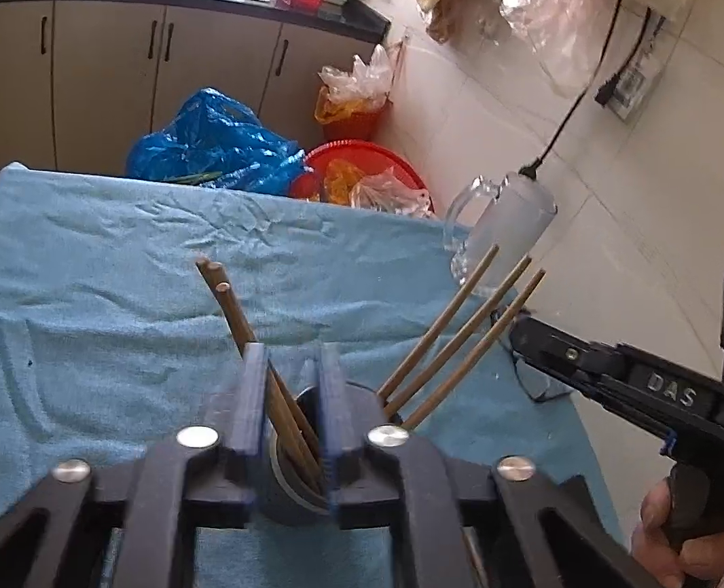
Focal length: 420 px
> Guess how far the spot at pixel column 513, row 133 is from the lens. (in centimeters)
75.0 centimeters
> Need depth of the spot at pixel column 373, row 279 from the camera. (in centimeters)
48.8 centimeters
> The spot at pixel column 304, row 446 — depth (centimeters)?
21.5 centimeters
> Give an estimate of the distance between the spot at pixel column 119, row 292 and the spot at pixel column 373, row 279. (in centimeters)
27.9 centimeters
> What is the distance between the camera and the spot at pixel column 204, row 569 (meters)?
0.227 meters
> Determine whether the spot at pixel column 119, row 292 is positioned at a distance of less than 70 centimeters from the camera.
yes
